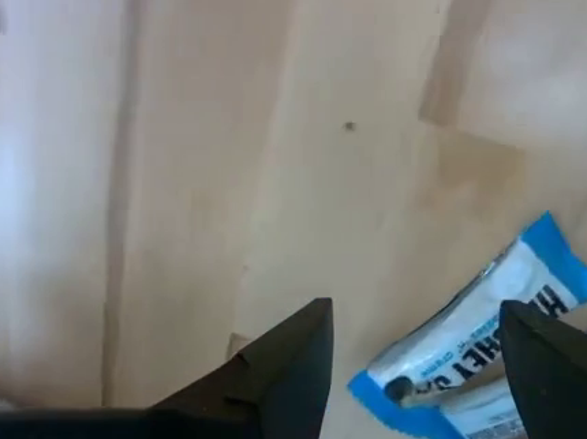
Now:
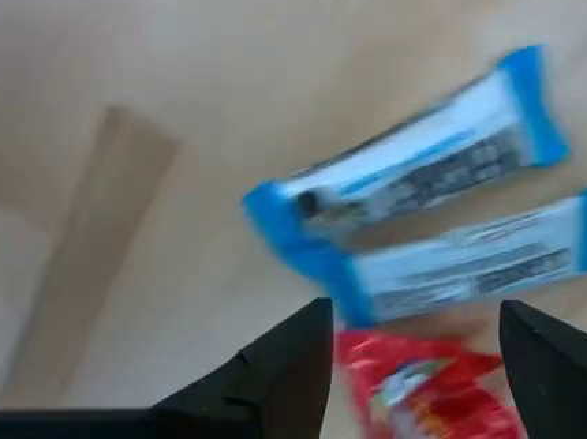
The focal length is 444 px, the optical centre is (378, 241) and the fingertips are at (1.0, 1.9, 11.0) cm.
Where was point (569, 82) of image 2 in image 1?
[580, 231]
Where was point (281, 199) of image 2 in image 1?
[378, 389]
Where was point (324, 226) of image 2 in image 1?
[416, 399]
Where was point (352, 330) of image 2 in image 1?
out of view
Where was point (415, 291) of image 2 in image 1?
[499, 426]
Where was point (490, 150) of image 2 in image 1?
[539, 304]
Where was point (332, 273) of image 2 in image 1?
[433, 428]
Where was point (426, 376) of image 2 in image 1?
out of view
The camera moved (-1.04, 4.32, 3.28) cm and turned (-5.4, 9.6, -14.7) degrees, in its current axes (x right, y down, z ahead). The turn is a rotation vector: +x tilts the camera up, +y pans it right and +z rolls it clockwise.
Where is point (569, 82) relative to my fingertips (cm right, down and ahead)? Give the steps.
Same point in image 1: (580, 231)
Lens distortion: small
Without the rotation = (580, 231) rotated by (5.4, -9.6, 14.7) degrees = (498, 231)
Shift in y = 231 - 82 = 149 px
Pixels from centre = 231 - 241 = -10 px
Depth = (focal length · move down - pixels from centre · move ahead) / shift = (444 · 4.32 - (-10) · 3.28) / 149 = (1918.08 - (-32.8)) / 149 = 1950.88 / 149 = 13.1 cm
Right of the camera = (x - centre x) · depth / focal length = (569 - 378) · 13.1 / 444 = 5.6 cm
Down from the camera = (y - centre y) · depth / focal length = (82 - 241) · 13.1 / 444 = -4.7 cm
From the fingertips = (right, down, depth) - fingertips = (5.6, -4.7, 13.1) - (1.0, 1.9, 11.0) = (4.6, -6.6, 2.1) cm
Would closing now pinch that exact spot? no
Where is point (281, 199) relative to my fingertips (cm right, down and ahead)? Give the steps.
Same point in image 1: (378, 389)
Lens distortion: small
Without the rotation = (378, 389) rotated by (5.4, -9.6, 14.7) degrees = (272, 332)
Shift in y = 332 - 199 = 133 px
Pixels from centre = 332 - 241 = 91 px
Depth = (focal length · move down - pixels from centre · move ahead) / shift = (444 · 4.32 - 91 · 3.28) / 133 = (1918.08 - 298.48) / 133 = 1619.6 / 133 = 12.2 cm
Right of the camera = (x - centre x) · depth / focal length = (281 - 378) · 12.2 / 444 = -2.7 cm
Down from the camera = (y - centre y) · depth / focal length = (199 - 241) · 12.2 / 444 = -1.2 cm
From the fingertips = (right, down, depth) - fingertips = (-2.7, -1.2, 12.2) - (1.0, 1.9, 11.0) = (-3.7, -3.1, 1.2) cm
Would closing now pinch that exact spot? no
